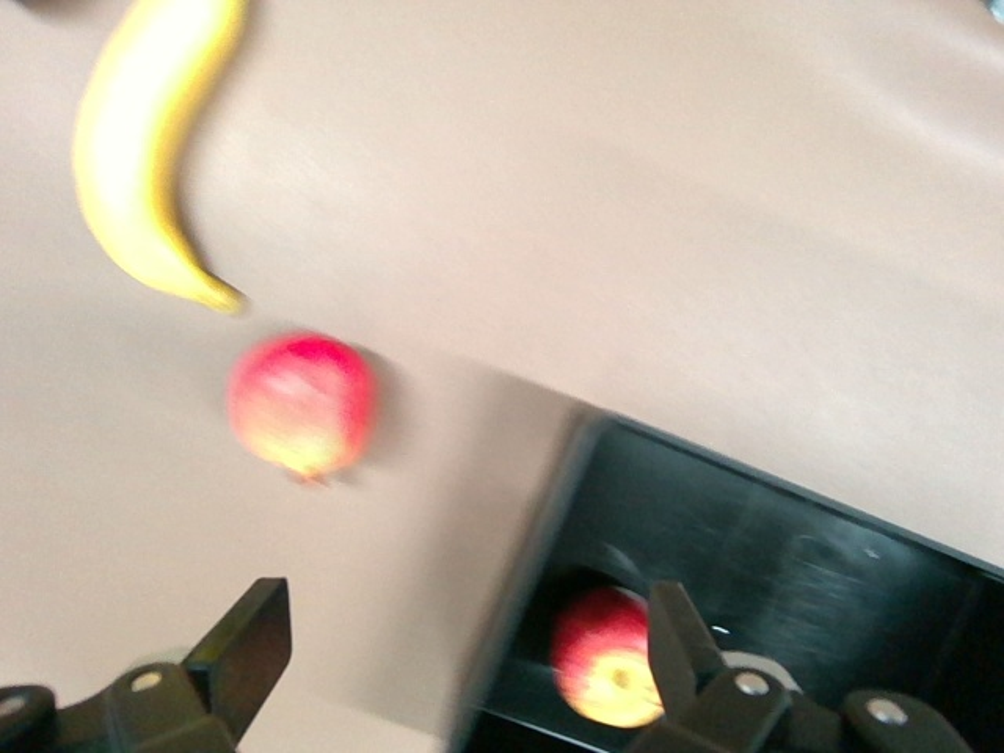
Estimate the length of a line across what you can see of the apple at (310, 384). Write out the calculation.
Physical size ~ 7.4 cm
Opposite edges: (272, 461), (333, 339)
Size in the image = sqrt((333 - 272)**2 + (461 - 339)**2) = 136 px
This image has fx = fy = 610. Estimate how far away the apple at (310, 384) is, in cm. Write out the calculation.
Distance = focal length * physical size / size in the image = 610 * 7.4 / 136 = 33.2 cm
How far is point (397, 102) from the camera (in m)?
0.366
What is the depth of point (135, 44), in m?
0.335
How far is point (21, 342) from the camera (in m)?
0.384
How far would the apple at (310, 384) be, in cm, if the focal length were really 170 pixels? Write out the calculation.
Distance = focal length * physical size / size in the image = 170 * 7.4 / 136 = 9.2 cm
